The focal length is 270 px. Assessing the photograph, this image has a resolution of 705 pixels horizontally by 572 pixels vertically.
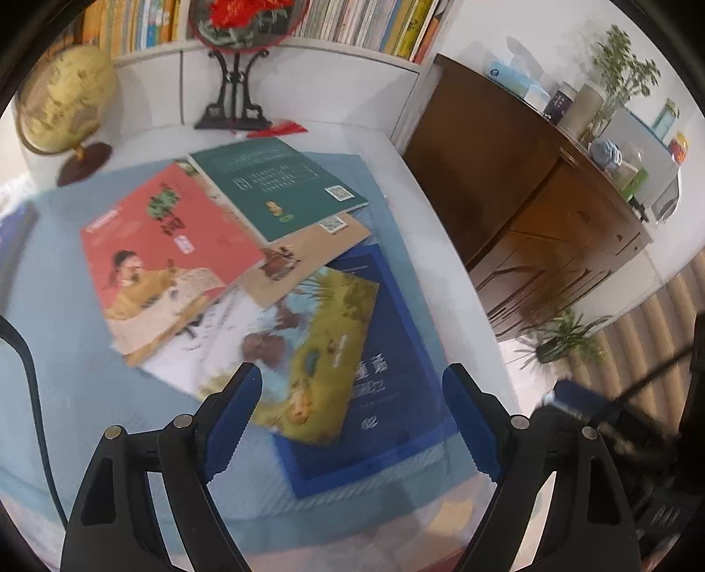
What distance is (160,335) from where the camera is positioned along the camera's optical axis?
19.1cm

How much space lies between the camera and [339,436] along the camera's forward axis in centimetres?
19.9

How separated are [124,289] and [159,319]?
0.194ft

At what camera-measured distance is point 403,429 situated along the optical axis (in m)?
0.21

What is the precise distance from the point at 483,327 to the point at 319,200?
0.27m

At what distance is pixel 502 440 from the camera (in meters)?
0.06

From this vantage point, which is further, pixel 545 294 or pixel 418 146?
pixel 545 294

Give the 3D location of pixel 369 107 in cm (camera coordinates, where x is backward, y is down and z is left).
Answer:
(-49.1, -40.5, -4.3)

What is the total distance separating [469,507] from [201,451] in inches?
10.62

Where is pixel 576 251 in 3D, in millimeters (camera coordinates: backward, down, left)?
(-492, -104, -564)

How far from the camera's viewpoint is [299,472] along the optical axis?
17.7 cm

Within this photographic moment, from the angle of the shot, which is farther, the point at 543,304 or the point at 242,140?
the point at 543,304

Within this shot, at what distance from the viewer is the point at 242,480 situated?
0.532ft

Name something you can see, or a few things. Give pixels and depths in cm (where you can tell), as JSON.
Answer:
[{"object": "picture book", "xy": [309, 343], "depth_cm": 23.0}, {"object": "blue mat", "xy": [66, 308]}, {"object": "dark blue book", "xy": [397, 374], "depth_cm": 23.9}, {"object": "red book", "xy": [168, 247], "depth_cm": 23.0}]

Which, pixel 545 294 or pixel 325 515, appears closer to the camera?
pixel 325 515

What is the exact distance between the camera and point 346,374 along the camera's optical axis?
22.6cm

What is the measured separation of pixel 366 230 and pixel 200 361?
0.23 meters

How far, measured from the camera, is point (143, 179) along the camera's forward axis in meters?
0.29
